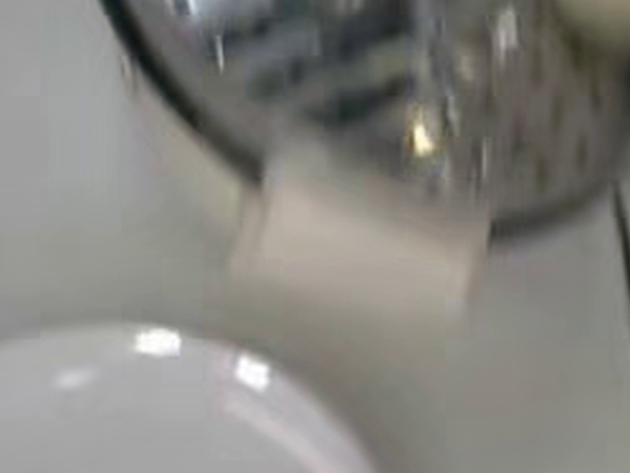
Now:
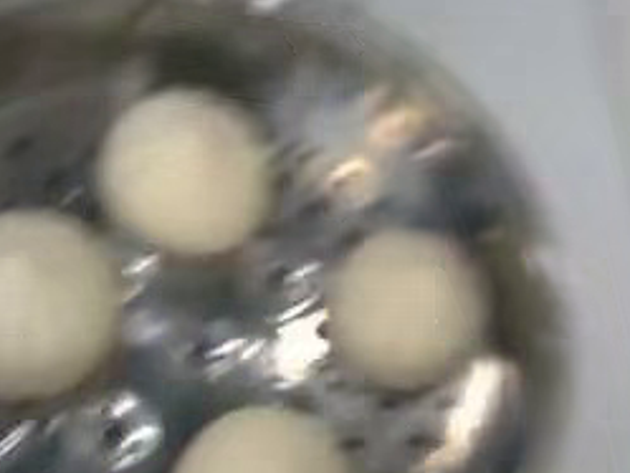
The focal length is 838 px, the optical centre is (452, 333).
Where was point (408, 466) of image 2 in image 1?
[583, 106]
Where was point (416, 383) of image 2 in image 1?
[618, 26]
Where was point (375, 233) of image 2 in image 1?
out of view
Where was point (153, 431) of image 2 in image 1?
out of view
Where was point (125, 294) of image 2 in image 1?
out of view
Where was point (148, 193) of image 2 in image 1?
out of view
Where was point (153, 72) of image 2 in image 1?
out of view
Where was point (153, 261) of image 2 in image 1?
out of view
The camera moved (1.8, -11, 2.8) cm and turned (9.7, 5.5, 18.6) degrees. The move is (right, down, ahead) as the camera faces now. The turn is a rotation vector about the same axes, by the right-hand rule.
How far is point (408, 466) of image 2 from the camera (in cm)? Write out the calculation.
In image 1: (583, 106)
Lens distortion: small
Corrected for the turn = (583, 106) rotated by (-9.7, -5.5, -18.6) degrees = (446, 236)
Parallax in y = 236 - 466 = -230 px
Pixels from centre = 236 - 333 = -97 px
Depth = (focal length × move down - pixels from centre × move ahead) / parallax = (838 × (-11) - (-97) × 2.8) / (-230) = (-9218 - (-271.6)) / (-230) = -8946.4 / (-230) = 38.9 cm
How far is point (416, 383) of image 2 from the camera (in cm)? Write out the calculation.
In image 1: (618, 26)
Lens distortion: small
Corrected for the turn = (618, 26) rotated by (-9.7, -5.5, -18.6) degrees = (453, 157)
Parallax in y = 157 - 383 = -226 px
Pixels from centre = 157 - 333 = -176 px
Depth = (focal length × move down - pixels from centre × move ahead) / parallax = (838 × (-11) - (-176) × 2.8) / (-226) = (-9218 - (-492.8)) / (-226) = -8725.2 / (-226) = 38.6 cm
